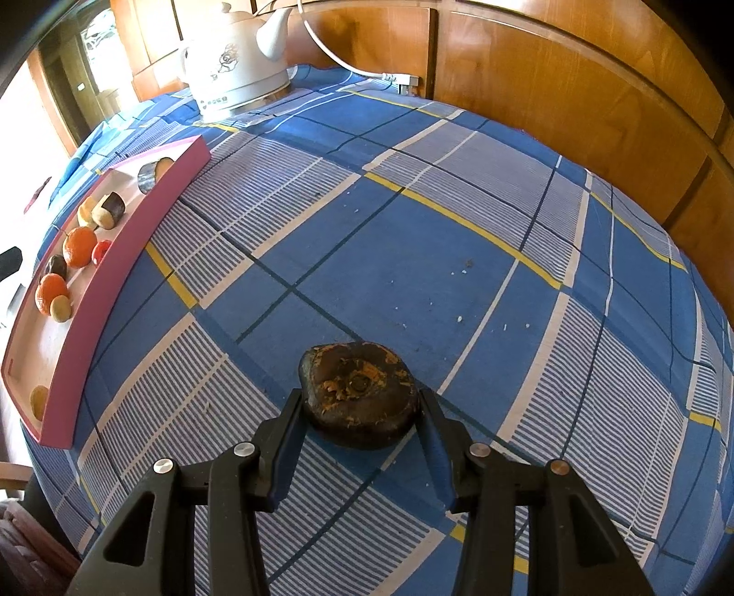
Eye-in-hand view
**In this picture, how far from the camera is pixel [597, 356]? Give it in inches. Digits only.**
5.1

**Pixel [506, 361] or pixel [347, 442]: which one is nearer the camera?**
pixel [347, 442]

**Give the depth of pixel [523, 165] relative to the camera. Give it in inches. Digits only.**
8.3

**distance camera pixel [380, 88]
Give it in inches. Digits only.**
12.0

